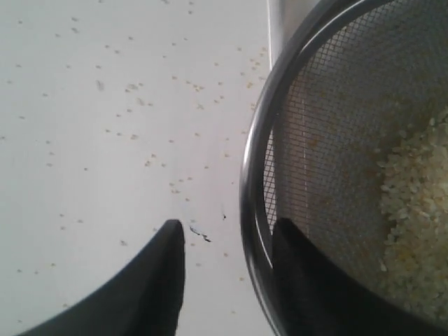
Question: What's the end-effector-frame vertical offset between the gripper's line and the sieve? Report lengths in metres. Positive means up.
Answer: 0.047

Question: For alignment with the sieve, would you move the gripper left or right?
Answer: right

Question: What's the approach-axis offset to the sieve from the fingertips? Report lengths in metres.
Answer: 0.081

